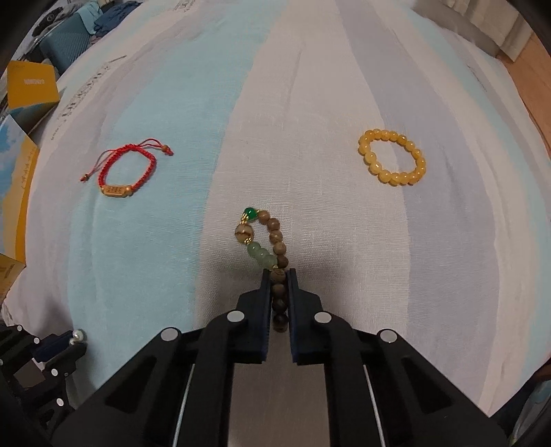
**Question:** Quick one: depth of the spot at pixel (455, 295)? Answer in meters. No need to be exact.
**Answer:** Roughly 0.12m

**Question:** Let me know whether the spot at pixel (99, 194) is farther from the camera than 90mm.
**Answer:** Yep

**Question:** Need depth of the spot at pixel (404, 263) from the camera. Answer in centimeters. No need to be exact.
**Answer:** Roughly 13cm

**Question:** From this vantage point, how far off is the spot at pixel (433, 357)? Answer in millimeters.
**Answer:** Roughly 110mm

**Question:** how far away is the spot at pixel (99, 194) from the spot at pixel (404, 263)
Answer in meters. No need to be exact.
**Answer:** Roughly 0.26m

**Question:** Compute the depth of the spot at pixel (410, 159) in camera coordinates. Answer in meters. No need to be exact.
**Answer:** Roughly 0.16m

